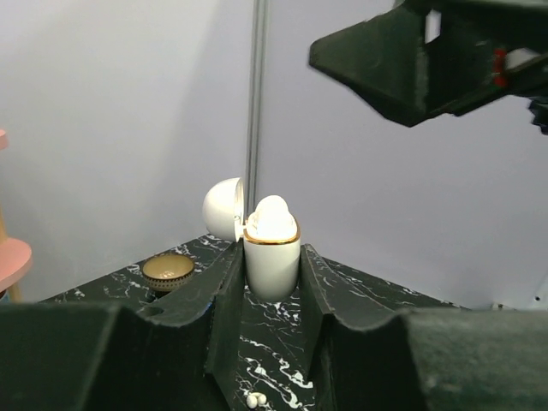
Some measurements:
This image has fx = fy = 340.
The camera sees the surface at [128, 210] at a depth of 31 in.
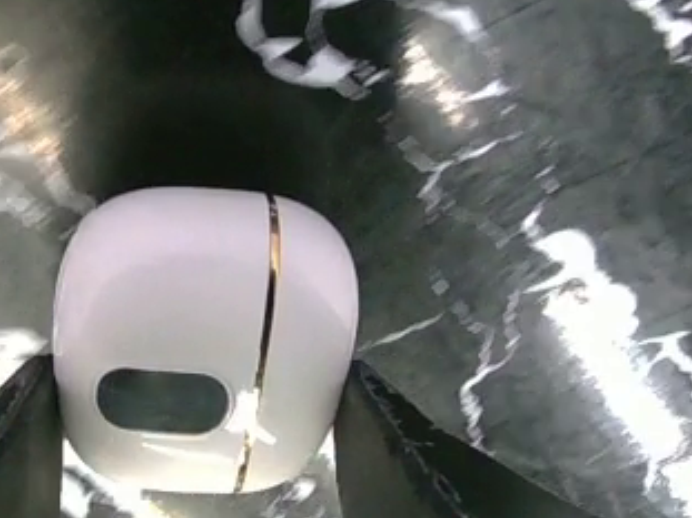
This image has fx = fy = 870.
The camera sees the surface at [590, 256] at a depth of 6 in.
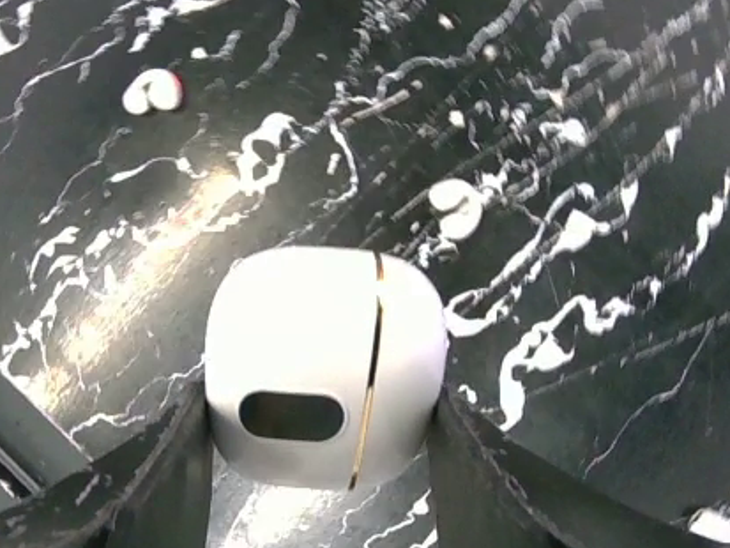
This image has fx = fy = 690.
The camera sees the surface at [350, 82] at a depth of 14 in.
